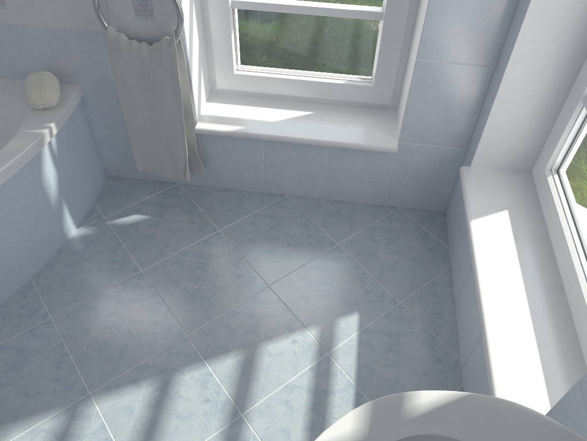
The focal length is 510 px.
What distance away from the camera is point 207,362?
1.63 m

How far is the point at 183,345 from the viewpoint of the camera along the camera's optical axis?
166cm

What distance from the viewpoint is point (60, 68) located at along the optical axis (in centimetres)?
184

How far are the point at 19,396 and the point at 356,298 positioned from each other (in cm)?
112

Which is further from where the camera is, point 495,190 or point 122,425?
point 495,190

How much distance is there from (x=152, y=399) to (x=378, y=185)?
1.14 m

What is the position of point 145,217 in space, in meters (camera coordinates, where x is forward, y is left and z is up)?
(2.05, 0.60, 0.01)

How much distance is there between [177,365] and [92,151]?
96 cm

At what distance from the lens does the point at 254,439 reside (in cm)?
146

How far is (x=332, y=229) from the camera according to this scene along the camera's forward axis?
2.02 metres

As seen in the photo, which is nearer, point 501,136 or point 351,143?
point 501,136

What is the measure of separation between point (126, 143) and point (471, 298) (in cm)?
143

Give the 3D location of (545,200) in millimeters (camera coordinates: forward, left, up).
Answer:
(1592, -789, 62)

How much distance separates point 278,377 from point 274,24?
1217 mm

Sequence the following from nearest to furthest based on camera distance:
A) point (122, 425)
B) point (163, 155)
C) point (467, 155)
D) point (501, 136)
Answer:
point (122, 425), point (501, 136), point (467, 155), point (163, 155)

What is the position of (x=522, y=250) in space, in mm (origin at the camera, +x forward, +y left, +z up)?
(1533, -691, -91)

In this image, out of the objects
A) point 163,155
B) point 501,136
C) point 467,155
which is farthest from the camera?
point 163,155

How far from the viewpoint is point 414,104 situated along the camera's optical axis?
5.76 ft

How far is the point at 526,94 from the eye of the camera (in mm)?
1564

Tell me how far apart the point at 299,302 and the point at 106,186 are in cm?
100

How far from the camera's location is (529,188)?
5.65 ft

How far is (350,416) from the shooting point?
0.66m

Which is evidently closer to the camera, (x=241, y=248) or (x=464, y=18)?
(x=464, y=18)
